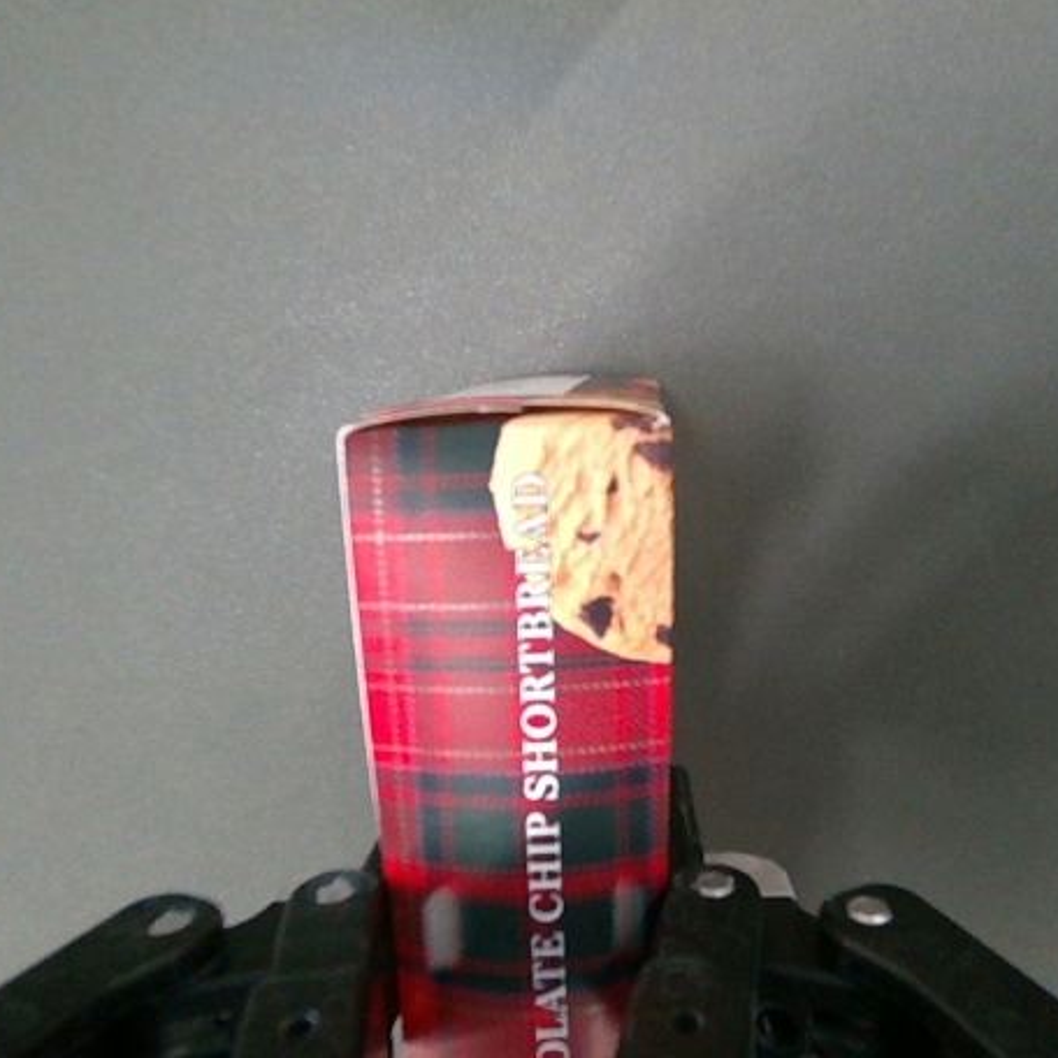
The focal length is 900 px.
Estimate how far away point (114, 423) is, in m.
0.200
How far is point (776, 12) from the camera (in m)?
0.175
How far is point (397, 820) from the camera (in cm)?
12.0
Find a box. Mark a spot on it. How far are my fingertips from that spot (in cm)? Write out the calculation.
Where the fingertips would meet: pixel (541, 801), depth: about 16.3 cm
Box: pixel (504, 506), depth: about 11.0 cm
Ahead = object depth - fingertip depth = 11.0 - 16.3 = -5.3 cm
Right of the fingertips: about 0.0 cm
Down from the fingertips: about -5.3 cm
Total distance = sqrt(ahead^2 + right^2 + down^2) = sqrt((-5.3)^2 + 0.0^2 + (-5.3)^2) = 7.5 cm
